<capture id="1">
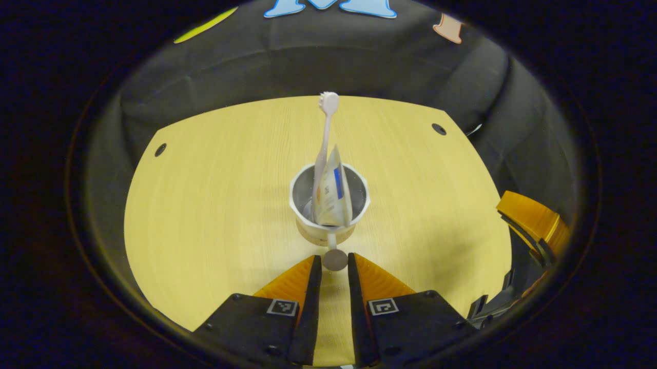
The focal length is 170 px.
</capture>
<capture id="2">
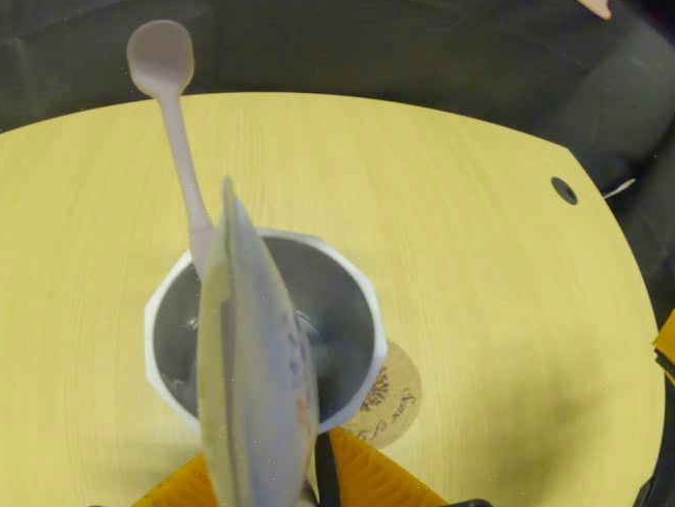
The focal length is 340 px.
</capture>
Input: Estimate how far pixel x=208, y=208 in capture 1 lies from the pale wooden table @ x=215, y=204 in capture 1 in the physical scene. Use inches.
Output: roughly 0.8 inches
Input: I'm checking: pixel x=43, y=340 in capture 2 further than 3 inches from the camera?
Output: yes
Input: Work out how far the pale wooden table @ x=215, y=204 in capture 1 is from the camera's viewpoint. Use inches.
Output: roughly 10.0 inches
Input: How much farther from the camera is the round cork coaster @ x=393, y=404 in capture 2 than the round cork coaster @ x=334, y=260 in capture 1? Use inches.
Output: 3.2 inches
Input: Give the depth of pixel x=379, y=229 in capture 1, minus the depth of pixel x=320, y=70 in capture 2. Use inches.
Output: -6.4 inches
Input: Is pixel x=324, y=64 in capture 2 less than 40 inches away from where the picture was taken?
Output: yes
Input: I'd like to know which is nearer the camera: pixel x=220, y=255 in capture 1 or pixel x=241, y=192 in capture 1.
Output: pixel x=220, y=255 in capture 1
